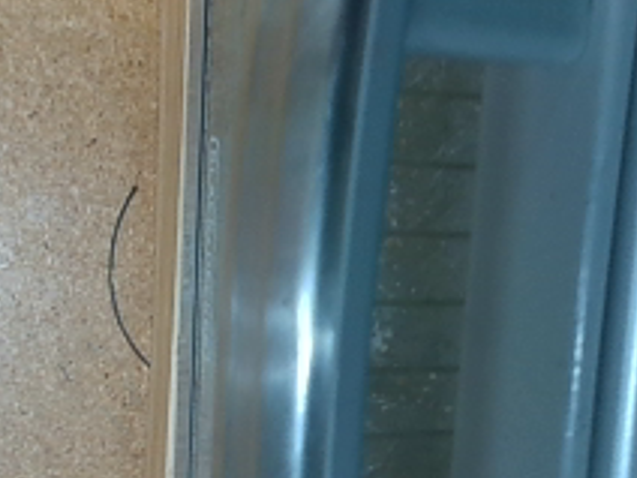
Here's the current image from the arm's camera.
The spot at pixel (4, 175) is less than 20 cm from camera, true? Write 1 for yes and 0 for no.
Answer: 0
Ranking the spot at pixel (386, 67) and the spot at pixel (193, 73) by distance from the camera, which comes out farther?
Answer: The spot at pixel (193, 73).
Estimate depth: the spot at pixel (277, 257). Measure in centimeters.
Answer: 10.1 cm.
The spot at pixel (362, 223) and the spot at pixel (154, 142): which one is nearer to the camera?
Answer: The spot at pixel (362, 223).
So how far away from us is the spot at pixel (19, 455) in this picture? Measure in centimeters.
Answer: 35.0 cm.
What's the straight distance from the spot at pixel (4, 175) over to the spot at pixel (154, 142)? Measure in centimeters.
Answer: 5.3 cm.
